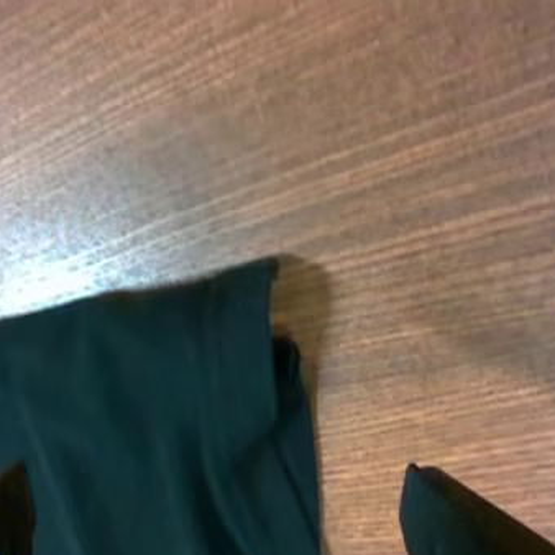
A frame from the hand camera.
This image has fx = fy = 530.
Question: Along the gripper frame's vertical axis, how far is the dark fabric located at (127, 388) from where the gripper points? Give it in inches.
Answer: down by 1.6 inches

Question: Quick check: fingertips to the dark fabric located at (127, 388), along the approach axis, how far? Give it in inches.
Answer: roughly 3.6 inches

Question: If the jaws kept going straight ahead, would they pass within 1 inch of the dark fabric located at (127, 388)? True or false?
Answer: false

